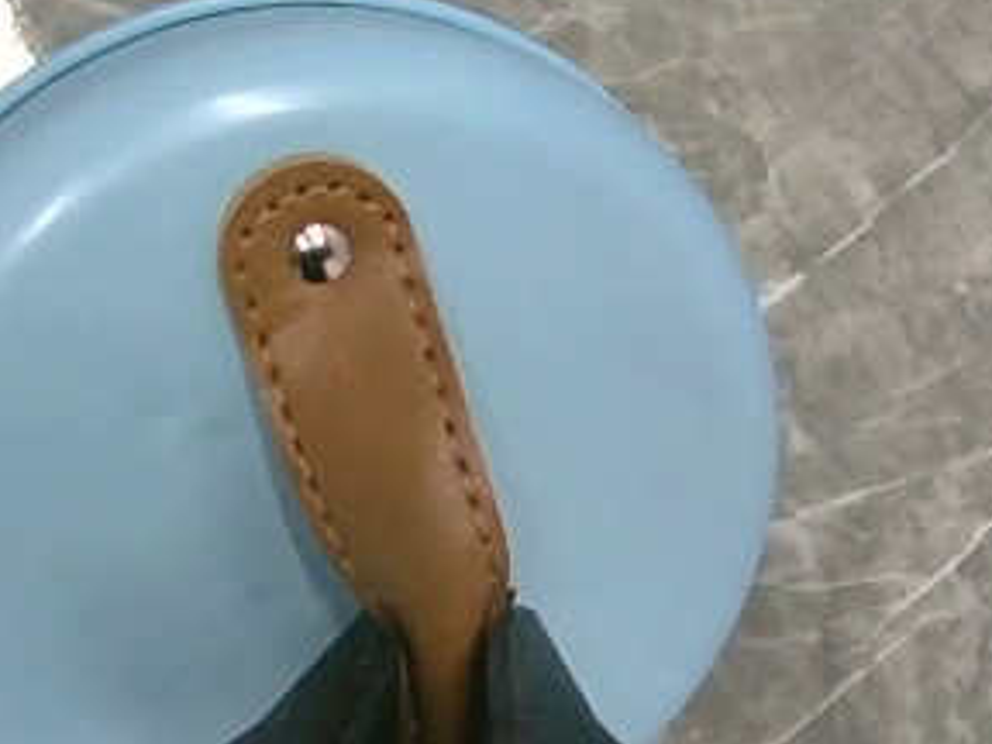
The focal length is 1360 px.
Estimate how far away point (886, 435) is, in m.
0.38
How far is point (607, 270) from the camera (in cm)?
14.0
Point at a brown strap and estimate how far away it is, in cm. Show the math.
Position in the image: (322, 280)
Edges: (313, 523), (484, 468)
Apparent span = sqrt((484 - 313)**2 + (523 - 468)**2) = 180 px
Real span ~ 1.8 cm
Distance from the camera = focal length * real span / apparent span = 1360 * 1.8 / 180 = 13.6 cm
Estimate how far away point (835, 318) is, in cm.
37.4
